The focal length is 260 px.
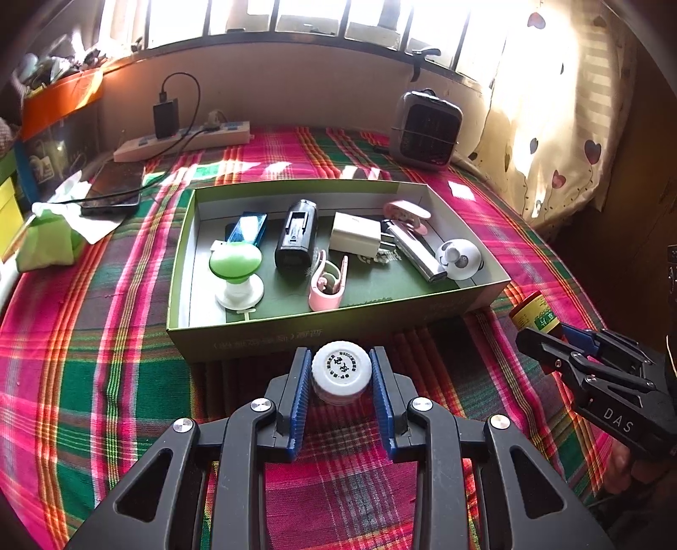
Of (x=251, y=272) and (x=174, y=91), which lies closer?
(x=251, y=272)

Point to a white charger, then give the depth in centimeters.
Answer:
[354,234], 20.4 centimeters

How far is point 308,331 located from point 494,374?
142mm

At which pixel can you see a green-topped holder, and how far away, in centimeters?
(235,265), 14.6 centimeters

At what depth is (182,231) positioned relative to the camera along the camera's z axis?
154mm

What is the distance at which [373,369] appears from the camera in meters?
0.108

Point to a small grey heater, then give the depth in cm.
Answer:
[425, 127], 35.4 cm

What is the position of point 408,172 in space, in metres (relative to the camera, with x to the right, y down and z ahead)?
(0.114, -0.185, 0.380)

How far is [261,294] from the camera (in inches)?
6.74

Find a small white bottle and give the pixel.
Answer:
[340,371]

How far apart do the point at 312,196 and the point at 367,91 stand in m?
0.411

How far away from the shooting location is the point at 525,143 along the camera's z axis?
16.87 inches

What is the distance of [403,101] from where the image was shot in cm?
33.9

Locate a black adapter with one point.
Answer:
(166, 119)

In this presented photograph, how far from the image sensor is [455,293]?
0.529 ft

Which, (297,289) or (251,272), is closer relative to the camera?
(251,272)

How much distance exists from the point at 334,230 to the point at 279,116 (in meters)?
0.424

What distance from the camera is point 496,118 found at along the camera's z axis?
18.04 inches

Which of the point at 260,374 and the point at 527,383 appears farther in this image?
the point at 527,383

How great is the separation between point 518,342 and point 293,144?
1.392 feet

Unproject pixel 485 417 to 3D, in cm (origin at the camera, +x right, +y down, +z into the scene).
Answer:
(9.9, 8.7, 13.9)

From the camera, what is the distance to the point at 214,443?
64 millimetres

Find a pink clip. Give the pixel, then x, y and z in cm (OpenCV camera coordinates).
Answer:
[327, 284], at (-0.7, -0.2, 17.4)
